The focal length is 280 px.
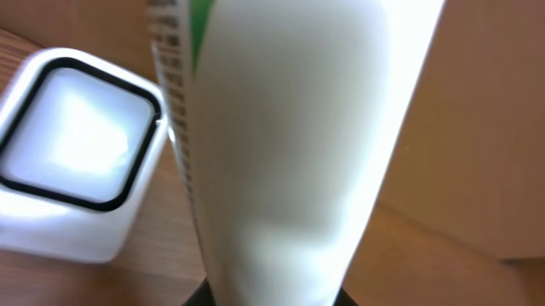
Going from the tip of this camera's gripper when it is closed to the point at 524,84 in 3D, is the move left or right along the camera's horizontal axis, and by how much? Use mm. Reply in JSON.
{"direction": "right", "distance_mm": 213}

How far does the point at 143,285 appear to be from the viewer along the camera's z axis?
219 mm

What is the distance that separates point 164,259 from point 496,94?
32.1 centimetres

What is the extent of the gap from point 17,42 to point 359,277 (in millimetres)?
431

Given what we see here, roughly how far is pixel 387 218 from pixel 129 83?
375 millimetres

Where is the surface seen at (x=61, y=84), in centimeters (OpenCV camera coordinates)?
(-12.7, -4.1, 16.7)

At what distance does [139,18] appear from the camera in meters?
0.22

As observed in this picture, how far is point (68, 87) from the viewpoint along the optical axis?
0.552ft

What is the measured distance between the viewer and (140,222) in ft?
0.78

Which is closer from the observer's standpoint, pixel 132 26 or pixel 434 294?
pixel 132 26

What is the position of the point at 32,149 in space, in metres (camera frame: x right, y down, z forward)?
(-0.137, -0.001, 0.157)

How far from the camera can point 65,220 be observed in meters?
0.16

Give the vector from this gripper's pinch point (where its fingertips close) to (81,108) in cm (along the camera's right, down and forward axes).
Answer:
(-11.7, -6.2, 7.6)

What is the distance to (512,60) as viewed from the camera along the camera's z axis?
21.3 centimetres

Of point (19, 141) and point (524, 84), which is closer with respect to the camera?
point (19, 141)

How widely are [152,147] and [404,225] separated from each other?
0.39 m

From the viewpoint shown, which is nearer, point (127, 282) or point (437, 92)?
point (127, 282)

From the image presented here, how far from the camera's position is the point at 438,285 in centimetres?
41.4

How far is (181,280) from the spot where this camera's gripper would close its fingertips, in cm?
17.7

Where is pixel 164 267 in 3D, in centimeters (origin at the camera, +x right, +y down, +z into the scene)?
(-8.9, 9.8, 23.2)

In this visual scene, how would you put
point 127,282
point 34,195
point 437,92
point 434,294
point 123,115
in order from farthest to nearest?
point 434,294
point 437,92
point 127,282
point 123,115
point 34,195

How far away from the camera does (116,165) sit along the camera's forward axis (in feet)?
0.58

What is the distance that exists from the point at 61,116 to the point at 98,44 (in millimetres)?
109

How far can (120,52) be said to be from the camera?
24.4 cm

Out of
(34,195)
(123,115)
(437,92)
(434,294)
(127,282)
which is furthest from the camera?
(434,294)

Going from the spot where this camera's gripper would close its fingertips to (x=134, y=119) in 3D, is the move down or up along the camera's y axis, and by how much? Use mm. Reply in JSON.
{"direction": "up", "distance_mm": 57}

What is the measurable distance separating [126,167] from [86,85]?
0.06 metres
